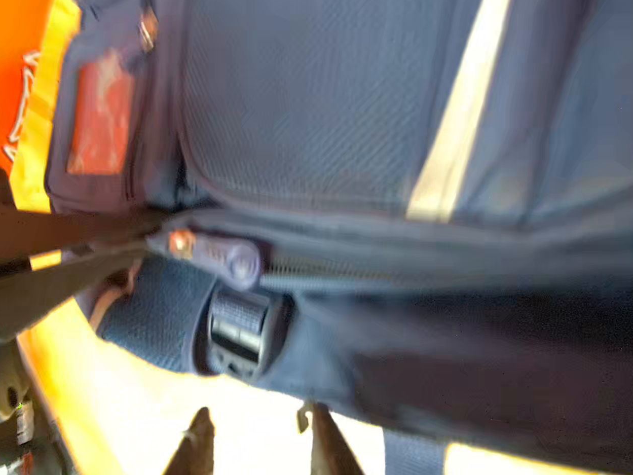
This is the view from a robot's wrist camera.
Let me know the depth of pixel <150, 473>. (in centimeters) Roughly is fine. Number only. 23
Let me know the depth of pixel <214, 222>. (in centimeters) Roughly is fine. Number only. 13
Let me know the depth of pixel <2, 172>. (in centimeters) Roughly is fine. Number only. 14
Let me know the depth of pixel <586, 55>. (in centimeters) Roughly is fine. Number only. 8
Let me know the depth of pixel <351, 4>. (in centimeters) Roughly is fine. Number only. 10
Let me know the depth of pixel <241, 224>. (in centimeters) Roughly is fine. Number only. 12
